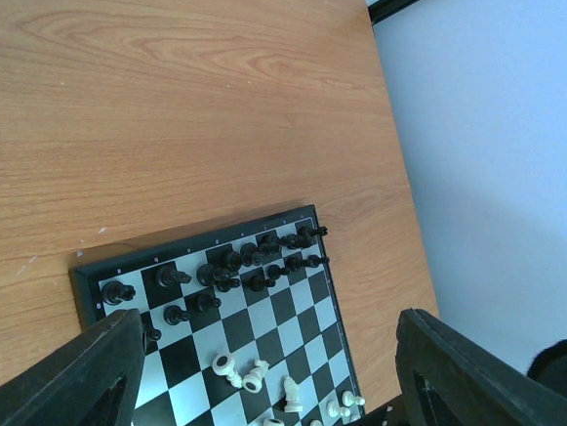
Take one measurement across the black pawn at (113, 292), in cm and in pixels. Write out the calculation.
True size ~ 2.2 cm
Edges: (103, 296), (131, 287)
Size in the image = sqrt((131 - 103)**2 + (296 - 287)**2) = 29 px
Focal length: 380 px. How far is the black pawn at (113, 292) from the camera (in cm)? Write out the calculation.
Depth = focal length * true size / size in the image = 380 * 2.2 / 29 = 28.8 cm
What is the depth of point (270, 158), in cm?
45.2
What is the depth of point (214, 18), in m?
0.43
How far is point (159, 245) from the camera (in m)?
0.31
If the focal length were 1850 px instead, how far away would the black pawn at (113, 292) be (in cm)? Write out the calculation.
Depth = focal length * true size / size in the image = 1850 * 2.2 / 29 = 140.3 cm
